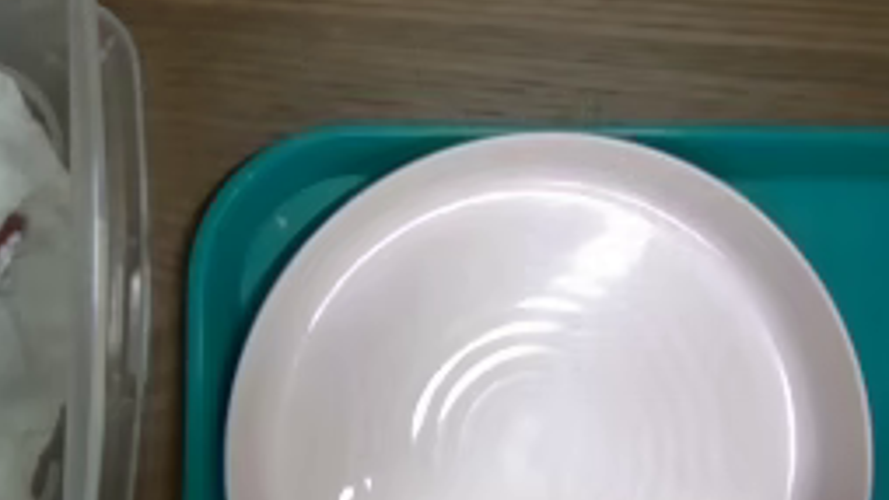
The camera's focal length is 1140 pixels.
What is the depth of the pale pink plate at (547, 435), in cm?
33.1
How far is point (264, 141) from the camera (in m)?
0.346
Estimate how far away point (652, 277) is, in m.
0.342
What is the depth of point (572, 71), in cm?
35.1
